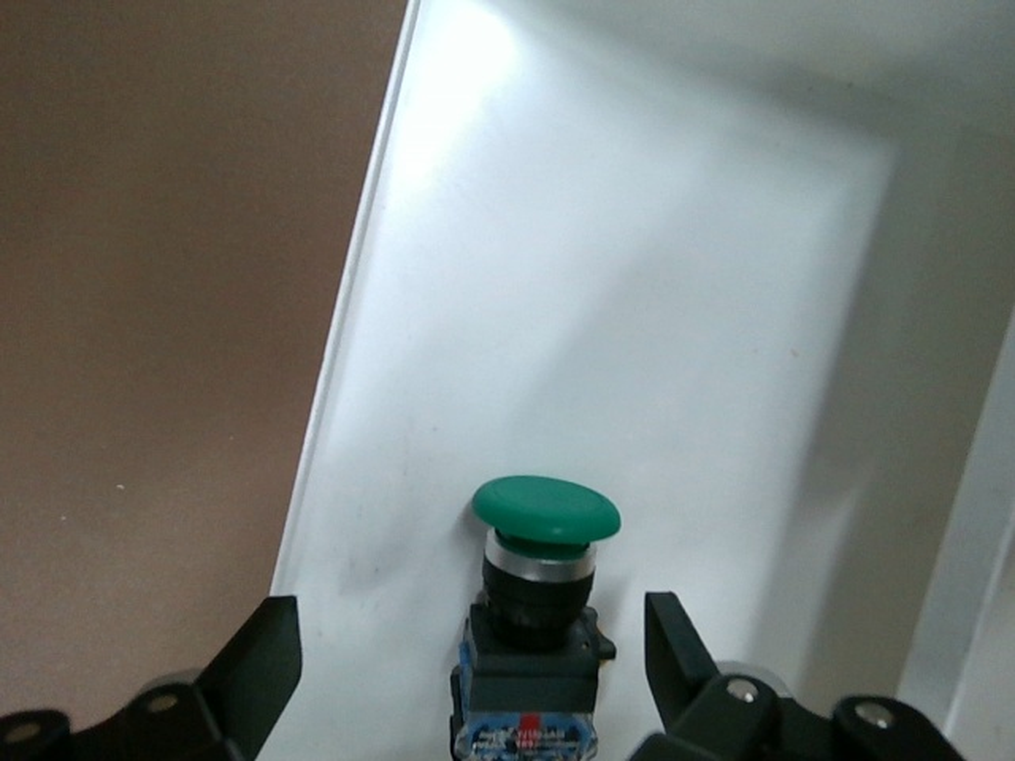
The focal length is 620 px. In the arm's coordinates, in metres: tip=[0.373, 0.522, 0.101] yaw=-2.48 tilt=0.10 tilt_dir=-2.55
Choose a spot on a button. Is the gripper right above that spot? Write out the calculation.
Button: at (538, 627)
Going straight down, the gripper lands at: (470, 604)
Error right in the picture: about 0.016 m
Error up in the picture: about 0.001 m
Picture right, in the arm's axes = (cos(yaw), sin(yaw)) = (cos(-2.48), sin(-2.48)) = (-0.789, -0.614)
Picture up, in the arm's axes = (-sin(yaw), cos(yaw)) = (0.614, -0.789)
Move = error right * picture right + error up * picture up = 0.016 * (-0.789, -0.614) + 0.001 * (0.614, -0.789) = (-0.012, -0.011) m
Goal = tip + move = (0.373, 0.522) + (-0.012, -0.011) = (0.361, 0.511) m
Length of the move = sqrt((-0.012)^2 + (-0.011)^2) = 0.016 m
Lined up (within 0.02 m)? 0.016 < 0.02, so yes
